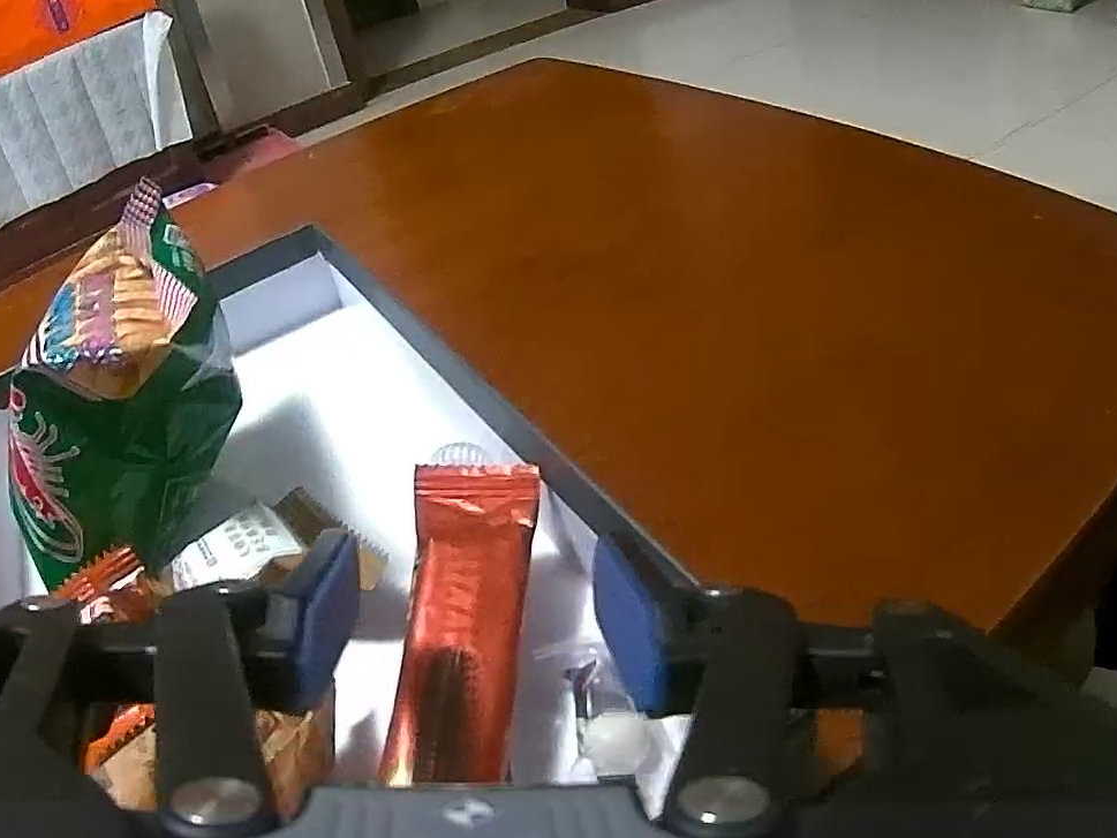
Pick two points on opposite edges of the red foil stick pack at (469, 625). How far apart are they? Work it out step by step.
Physical size ≈ 2.6 cm
Endpoints: (408, 619), (522, 632)
Apparent size = √((522 - 408)² + (632 - 619)²) = 115 px
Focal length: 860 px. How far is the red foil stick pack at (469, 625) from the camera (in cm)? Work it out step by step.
Distance = focal length × physical size / apparent size = 860 × 2.6 / 115 = 19.4 cm
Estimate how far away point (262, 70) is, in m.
2.29
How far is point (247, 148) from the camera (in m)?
2.16
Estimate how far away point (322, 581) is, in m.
0.10
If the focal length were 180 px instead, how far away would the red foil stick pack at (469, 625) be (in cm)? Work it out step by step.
Distance = focal length × physical size / apparent size = 180 × 2.6 / 115 = 4.1 cm
